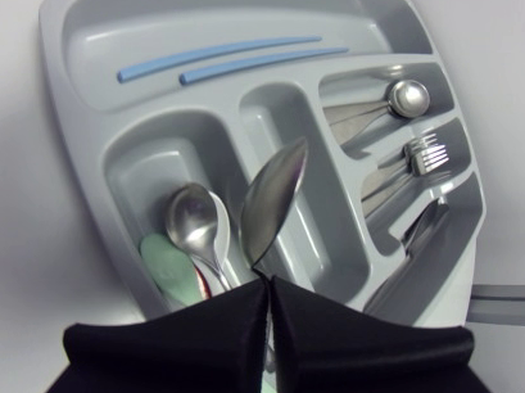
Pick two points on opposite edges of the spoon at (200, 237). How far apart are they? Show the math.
Actual size ≈ 2.1 cm
Edges: (172, 242), (216, 235)
Size in pixels = √((216 - 172)² + (242 - 235)²) = 45 px
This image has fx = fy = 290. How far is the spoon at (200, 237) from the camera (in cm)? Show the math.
Distance = focal length · actual size / size in pixels = 290 · 2.1 / 45 = 13.5 cm
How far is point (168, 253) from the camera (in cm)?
12.9
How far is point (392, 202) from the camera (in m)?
0.248
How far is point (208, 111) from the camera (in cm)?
12.1
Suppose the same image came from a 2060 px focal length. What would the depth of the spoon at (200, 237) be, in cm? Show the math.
Distance = focal length · actual size / size in pixels = 2060 · 2.1 / 45 = 96.1 cm
